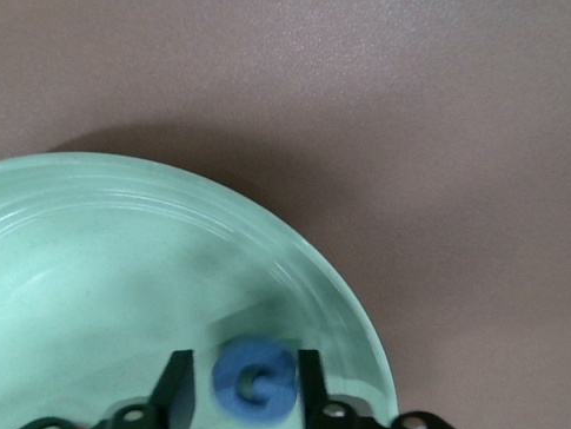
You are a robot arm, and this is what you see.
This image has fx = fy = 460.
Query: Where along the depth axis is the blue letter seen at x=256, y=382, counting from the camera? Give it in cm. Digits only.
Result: 15.3
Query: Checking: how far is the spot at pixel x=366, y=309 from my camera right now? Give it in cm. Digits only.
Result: 17.0
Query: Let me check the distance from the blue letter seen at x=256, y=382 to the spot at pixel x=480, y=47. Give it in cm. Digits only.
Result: 13.2
